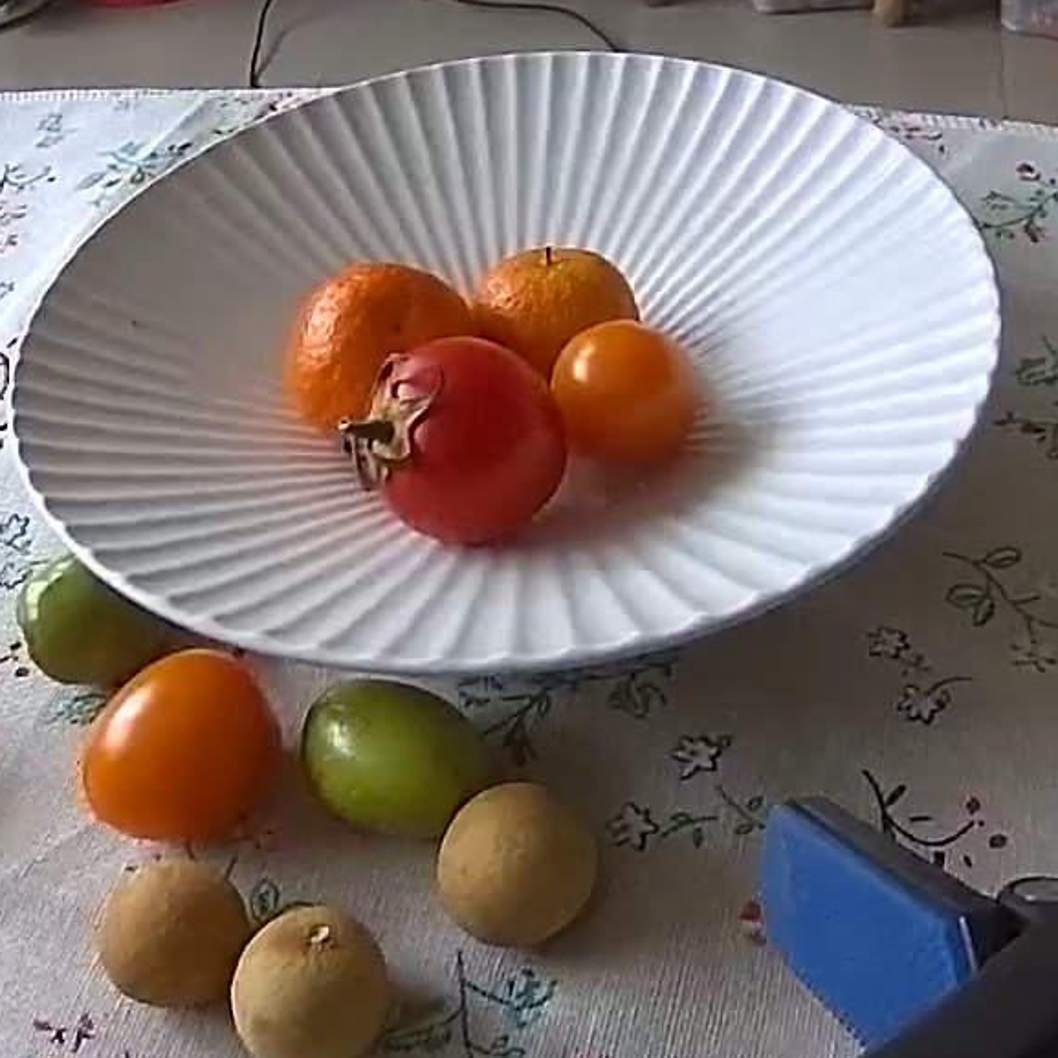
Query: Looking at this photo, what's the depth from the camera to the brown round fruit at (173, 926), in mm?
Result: ~210 mm.
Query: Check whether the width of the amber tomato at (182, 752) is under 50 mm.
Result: Yes.
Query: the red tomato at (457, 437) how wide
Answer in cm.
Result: ~4 cm.
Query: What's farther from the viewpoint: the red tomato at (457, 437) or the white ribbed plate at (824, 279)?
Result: The white ribbed plate.
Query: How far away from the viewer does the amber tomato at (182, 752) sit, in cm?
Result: ~23 cm.
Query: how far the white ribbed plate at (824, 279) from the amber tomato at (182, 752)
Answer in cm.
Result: ~17 cm.
